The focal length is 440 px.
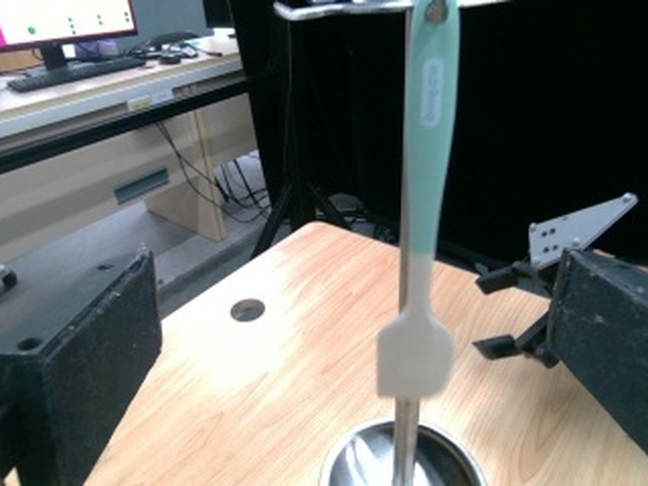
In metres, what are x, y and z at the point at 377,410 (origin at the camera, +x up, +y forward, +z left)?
(-0.177, 0.467, -0.056)

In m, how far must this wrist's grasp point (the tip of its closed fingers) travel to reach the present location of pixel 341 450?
0.368

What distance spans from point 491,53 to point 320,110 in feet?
2.337

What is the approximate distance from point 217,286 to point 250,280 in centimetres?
4.9

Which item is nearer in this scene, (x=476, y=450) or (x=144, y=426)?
(x=476, y=450)

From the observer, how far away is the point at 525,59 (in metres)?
1.134

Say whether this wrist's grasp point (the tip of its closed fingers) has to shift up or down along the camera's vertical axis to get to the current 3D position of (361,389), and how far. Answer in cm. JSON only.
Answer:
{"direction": "down", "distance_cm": 15.5}

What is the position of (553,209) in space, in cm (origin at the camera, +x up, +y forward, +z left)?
(9.6, 128.2, -65.7)

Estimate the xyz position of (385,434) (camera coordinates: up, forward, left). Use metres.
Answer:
(-0.191, 0.441, -0.061)

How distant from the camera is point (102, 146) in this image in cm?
137.6

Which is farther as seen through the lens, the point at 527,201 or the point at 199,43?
the point at 199,43

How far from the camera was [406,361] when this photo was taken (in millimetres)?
230

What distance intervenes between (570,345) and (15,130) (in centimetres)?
140.8

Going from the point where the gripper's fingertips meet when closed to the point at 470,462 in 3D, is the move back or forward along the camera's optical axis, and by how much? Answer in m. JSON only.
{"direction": "forward", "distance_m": 0.295}

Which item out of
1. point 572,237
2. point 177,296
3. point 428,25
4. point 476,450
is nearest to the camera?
point 428,25

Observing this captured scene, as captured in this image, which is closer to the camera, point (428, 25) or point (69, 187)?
point (428, 25)

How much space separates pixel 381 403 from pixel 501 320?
0.201 meters

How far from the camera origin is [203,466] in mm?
423

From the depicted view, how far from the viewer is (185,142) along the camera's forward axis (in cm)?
159.7

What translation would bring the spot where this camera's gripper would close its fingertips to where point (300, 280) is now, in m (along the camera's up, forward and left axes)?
(-0.049, 0.546, 0.041)

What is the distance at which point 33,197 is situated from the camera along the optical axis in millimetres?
1262

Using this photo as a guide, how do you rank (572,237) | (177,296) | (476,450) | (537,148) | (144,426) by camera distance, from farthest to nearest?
(177,296) > (537,148) > (144,426) > (476,450) > (572,237)

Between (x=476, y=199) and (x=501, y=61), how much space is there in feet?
1.417

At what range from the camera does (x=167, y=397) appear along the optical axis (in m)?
0.492

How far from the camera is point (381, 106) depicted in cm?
153.5

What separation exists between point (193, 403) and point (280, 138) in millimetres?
1254

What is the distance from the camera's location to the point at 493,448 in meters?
0.424
